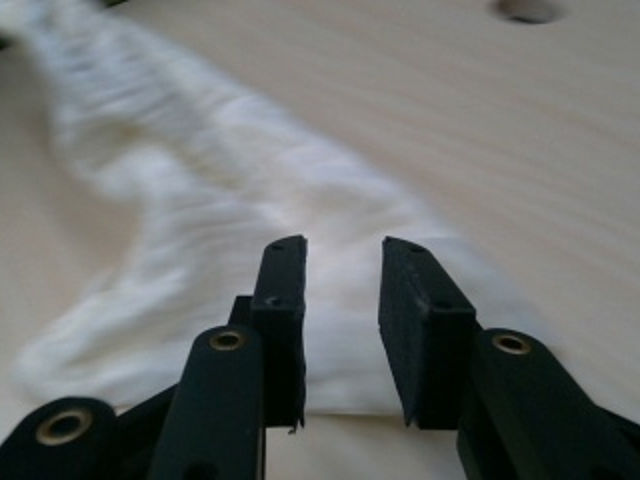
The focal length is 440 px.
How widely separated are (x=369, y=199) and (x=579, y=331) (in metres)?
0.103

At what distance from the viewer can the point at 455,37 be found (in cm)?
30.3

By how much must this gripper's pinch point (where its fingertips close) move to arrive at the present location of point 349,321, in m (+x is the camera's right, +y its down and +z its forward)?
(0.008, 0.026, 0.062)

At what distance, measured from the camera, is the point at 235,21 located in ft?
1.079

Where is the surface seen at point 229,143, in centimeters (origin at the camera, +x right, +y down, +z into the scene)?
(-5.1, -5.5, 24.3)

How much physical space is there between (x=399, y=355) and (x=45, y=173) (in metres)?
0.233

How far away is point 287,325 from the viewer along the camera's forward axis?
0.071 metres

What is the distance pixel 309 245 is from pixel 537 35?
23.1cm

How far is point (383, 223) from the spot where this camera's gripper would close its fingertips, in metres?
0.097

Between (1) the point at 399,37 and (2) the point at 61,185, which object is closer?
(2) the point at 61,185

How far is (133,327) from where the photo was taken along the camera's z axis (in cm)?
17.5

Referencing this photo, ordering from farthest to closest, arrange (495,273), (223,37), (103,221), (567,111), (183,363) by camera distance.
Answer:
(223,37) > (567,111) > (103,221) > (495,273) > (183,363)

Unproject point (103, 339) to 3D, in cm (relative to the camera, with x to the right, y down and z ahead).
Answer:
(-8.8, 4.0, 17.2)

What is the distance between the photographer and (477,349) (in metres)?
0.069

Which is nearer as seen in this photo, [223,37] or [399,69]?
[399,69]

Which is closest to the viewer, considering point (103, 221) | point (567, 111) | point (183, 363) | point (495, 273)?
point (183, 363)

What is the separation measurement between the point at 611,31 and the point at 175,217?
30.9 cm

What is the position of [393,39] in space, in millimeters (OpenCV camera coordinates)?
(50, -140, 303)

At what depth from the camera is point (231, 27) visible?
0.324 m

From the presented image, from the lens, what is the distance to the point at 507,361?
6.5cm

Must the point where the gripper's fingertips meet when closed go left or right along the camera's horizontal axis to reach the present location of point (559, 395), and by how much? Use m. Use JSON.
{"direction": "right", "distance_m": 0.028}

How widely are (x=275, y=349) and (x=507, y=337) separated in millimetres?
37

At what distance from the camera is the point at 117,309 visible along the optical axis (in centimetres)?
18.1

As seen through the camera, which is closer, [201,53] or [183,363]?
[183,363]

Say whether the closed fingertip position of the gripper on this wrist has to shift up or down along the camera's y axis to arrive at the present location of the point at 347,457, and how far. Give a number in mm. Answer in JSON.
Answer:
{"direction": "down", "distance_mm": 66}

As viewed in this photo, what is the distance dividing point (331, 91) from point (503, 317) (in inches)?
6.60

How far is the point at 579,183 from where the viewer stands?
0.217 meters
